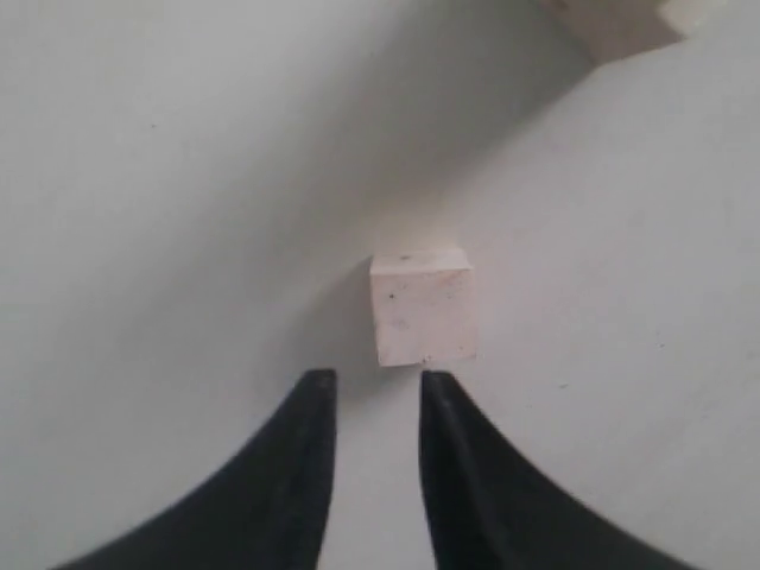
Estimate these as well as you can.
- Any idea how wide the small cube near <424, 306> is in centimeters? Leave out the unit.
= 3.9
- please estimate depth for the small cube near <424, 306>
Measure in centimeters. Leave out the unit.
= 22.8
